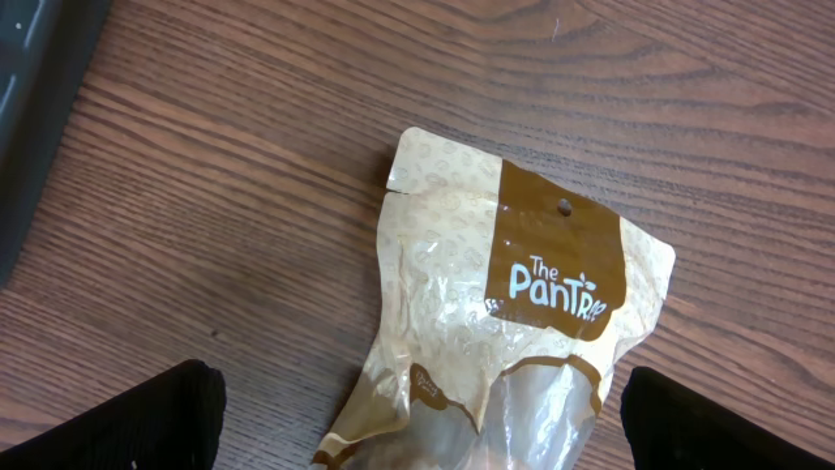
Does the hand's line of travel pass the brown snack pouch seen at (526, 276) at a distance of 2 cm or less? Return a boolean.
False
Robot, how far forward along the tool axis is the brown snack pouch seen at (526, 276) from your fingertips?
0.07 m.
